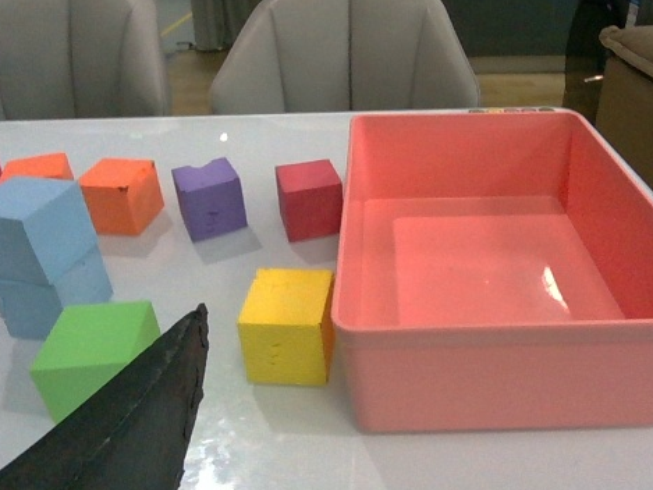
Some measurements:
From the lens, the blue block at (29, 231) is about 0.392 m away.
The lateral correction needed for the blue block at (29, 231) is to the left.
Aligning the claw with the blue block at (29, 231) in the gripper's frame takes 0.251 m to the left and 0.150 m down.
